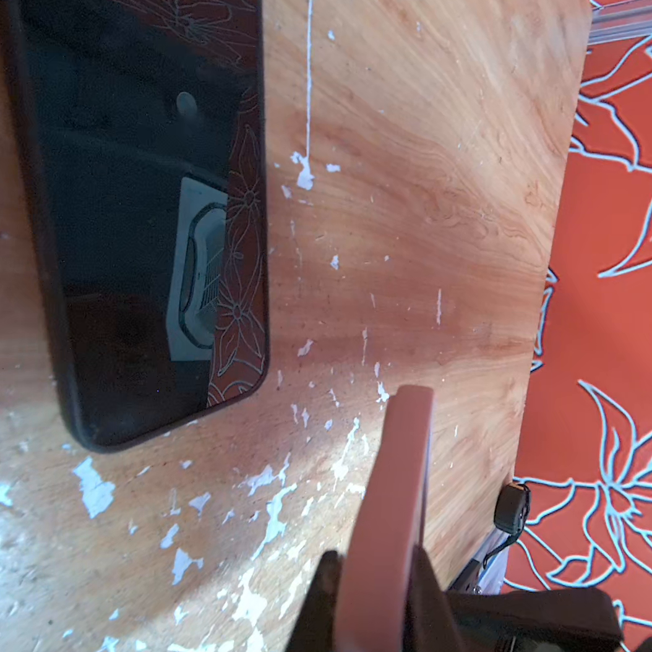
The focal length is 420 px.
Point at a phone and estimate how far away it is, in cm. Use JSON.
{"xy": [133, 60], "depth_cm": 11.6}
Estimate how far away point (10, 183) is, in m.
0.10
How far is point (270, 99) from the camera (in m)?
0.17
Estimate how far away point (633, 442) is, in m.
0.64
